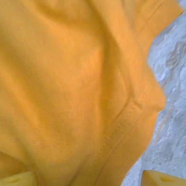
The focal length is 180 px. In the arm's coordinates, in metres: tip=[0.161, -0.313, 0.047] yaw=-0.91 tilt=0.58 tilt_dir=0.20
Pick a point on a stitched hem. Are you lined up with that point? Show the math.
Stitched hem: at (121, 135)
Going straight down, the gripper lands at: (78, 171)
Error right in the picture ≈ 0.029 m
Error up in the picture ≈ 0.022 m
Picture right, in the arm's axes = (cos(yaw), sin(yaw)) = (cos(-0.91), sin(-0.91)) = (0.614, -0.790)
Picture up, in the arm's axes = (-sin(yaw), cos(yaw)) = (0.790, 0.614)
Move = error right × picture right + error up × picture up = 0.029 × (0.614, -0.790) + 0.022 × (0.790, 0.614) = (0.035, -0.009) m
Target = tip + move = (0.161, -0.313) + (0.035, -0.009) = (0.196, -0.322) m
Distance to move = √(0.035² + (-0.009)²) = 0.036 m
Lined up (within 0.02 m)? 0.036 ≥ 0.02, so no
